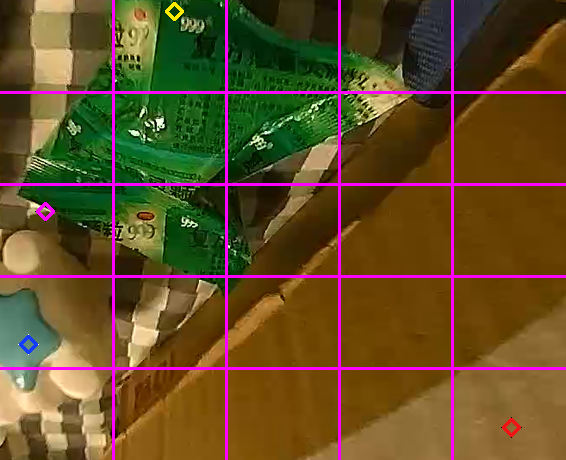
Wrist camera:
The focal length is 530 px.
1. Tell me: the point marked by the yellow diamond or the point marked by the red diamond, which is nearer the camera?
the point marked by the red diamond
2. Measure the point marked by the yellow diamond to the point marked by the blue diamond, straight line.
91 millimetres
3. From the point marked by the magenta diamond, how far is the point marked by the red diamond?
129 millimetres
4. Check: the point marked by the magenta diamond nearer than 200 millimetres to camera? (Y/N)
Y
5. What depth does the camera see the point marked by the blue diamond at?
124 millimetres
